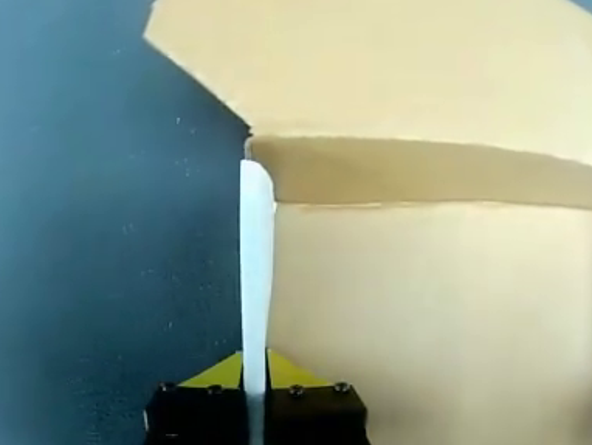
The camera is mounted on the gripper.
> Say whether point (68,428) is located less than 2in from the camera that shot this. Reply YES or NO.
NO
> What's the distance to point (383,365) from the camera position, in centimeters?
11.4cm
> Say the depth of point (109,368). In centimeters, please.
11.8cm
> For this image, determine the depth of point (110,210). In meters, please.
0.135m
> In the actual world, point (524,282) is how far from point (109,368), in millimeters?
189mm
